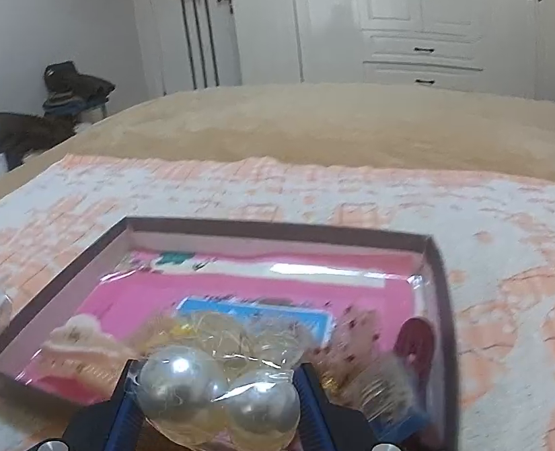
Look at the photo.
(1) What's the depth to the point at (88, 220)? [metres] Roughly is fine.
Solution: 0.5 m
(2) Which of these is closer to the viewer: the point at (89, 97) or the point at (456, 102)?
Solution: the point at (456, 102)
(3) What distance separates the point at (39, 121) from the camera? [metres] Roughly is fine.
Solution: 1.6 m
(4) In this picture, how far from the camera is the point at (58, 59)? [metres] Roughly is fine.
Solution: 2.2 m
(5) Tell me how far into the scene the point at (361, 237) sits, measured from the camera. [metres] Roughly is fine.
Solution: 0.4 m
